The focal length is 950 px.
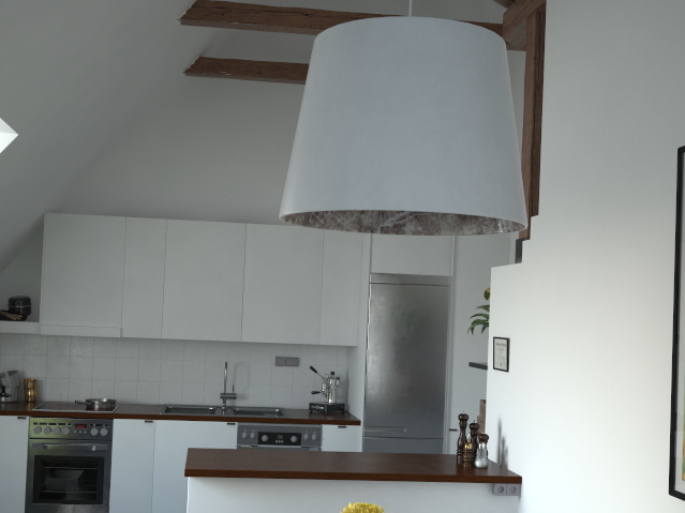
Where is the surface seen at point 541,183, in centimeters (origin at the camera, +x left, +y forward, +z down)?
(-98, 472, -36)

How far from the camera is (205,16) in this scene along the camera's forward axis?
19.6 ft

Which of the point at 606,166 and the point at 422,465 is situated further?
the point at 422,465

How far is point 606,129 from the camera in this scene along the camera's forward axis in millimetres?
3984

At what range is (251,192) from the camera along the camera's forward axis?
7.73 metres

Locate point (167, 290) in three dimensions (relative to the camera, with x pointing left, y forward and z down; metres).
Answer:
(1.32, 7.14, 0.26)

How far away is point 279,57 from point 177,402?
9.58 ft

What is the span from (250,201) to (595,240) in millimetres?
4139

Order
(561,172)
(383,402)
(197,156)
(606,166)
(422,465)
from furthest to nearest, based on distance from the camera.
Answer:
(197,156) > (383,402) > (422,465) > (561,172) > (606,166)

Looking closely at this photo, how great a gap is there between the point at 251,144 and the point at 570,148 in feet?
12.6

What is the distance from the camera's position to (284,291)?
726cm

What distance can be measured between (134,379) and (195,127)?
6.83 ft

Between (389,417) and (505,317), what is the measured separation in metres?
2.09

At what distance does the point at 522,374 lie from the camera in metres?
4.84

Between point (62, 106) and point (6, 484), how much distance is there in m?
2.88

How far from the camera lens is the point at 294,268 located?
23.9 feet

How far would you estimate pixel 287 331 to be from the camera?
7246 mm

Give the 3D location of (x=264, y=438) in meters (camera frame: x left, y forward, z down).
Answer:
(0.57, 6.87, 1.33)

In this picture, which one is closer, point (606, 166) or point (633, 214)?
point (633, 214)

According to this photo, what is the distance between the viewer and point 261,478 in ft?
15.0

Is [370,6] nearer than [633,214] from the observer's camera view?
No

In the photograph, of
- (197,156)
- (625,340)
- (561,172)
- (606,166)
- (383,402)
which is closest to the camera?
(625,340)

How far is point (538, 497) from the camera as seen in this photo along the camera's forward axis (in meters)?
4.51
